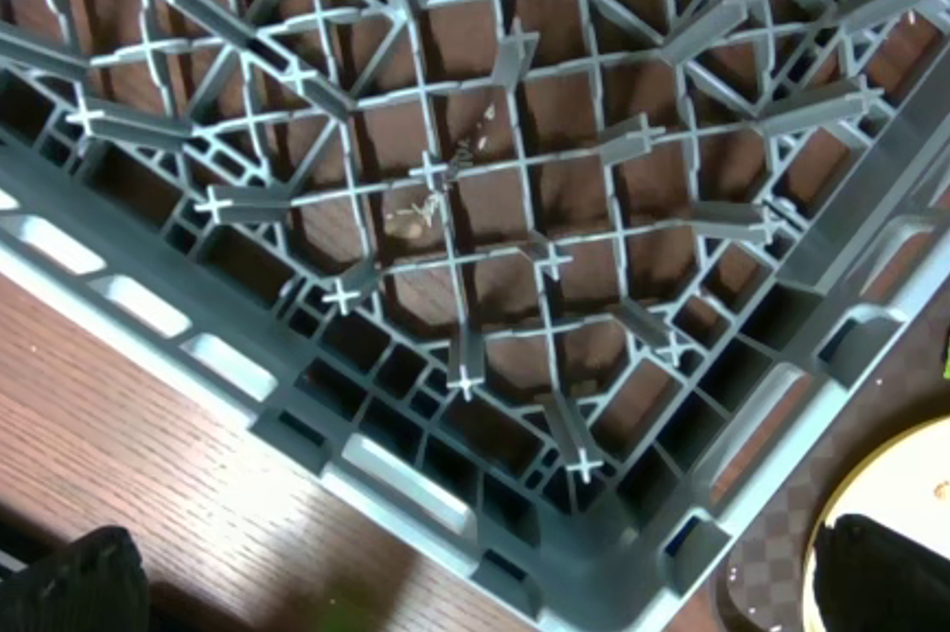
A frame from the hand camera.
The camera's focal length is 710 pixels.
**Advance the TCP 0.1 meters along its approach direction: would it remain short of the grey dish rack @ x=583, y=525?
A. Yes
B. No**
A. Yes

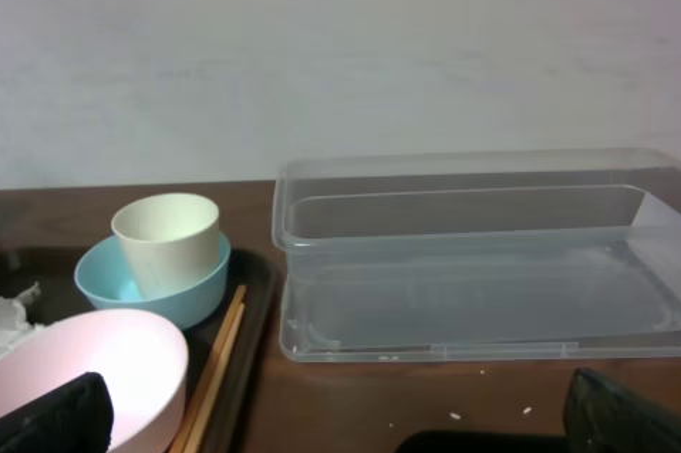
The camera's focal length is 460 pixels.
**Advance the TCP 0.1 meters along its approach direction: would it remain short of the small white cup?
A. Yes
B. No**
A. Yes

